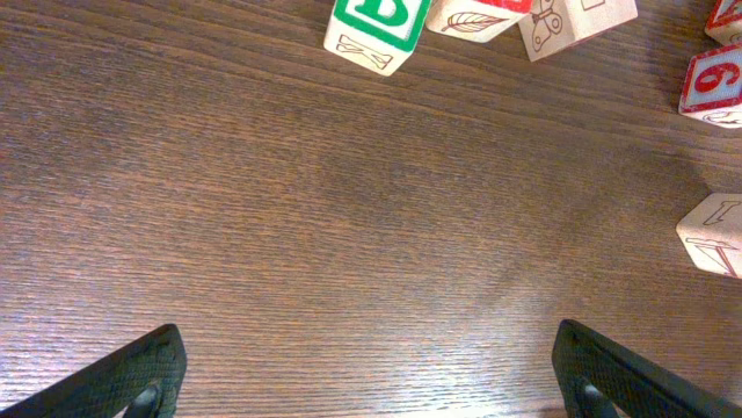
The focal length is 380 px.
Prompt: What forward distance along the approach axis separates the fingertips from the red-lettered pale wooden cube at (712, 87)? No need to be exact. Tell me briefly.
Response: 11 cm or so.

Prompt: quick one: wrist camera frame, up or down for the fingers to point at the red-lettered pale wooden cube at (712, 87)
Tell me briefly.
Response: Up, in its own frame.

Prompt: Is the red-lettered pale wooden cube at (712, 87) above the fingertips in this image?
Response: Yes.

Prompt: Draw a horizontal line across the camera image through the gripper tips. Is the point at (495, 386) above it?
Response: No.

